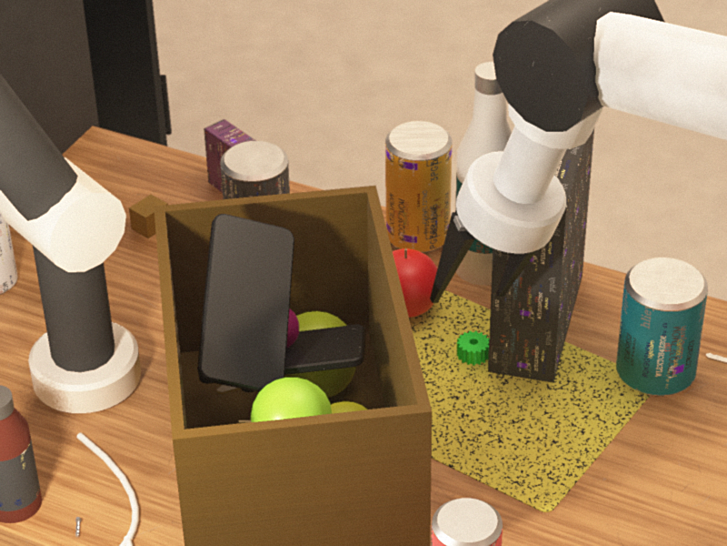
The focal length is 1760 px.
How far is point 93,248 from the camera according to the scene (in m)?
1.510

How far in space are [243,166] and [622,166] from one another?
6.036ft

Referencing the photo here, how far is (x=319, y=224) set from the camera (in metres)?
1.594

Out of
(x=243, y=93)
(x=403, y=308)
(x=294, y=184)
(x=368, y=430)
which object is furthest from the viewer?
(x=243, y=93)

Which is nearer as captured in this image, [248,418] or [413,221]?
[248,418]

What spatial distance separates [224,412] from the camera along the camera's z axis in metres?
1.601

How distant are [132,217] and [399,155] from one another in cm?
29.6

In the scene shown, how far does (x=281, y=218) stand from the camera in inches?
62.38

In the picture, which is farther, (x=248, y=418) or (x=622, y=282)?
(x=622, y=282)

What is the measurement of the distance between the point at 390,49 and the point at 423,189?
2.081 m

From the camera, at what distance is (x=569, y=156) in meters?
1.564

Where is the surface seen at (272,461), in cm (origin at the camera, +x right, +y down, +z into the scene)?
(-7.1, 14.6, 136.5)

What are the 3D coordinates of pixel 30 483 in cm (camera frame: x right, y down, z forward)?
(-28.2, 17.8, 149.0)

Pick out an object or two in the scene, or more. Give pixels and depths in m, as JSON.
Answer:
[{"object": "can", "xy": [418, 186], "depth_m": 1.729}, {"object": "gear", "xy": [473, 348], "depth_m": 1.646}]

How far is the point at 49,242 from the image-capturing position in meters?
1.475

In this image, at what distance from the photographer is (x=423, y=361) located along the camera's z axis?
1.656 metres

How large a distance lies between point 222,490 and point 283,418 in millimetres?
79

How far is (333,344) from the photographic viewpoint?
1526 mm
